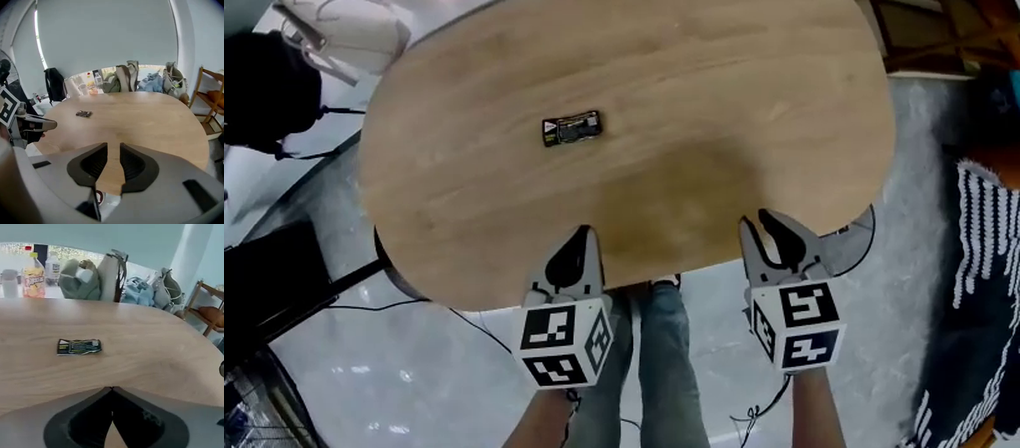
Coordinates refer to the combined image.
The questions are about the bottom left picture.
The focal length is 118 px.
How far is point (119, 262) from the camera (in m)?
0.45
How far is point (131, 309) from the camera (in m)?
0.48
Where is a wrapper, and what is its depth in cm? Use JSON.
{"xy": [78, 347], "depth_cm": 22.5}
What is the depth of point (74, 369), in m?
0.19
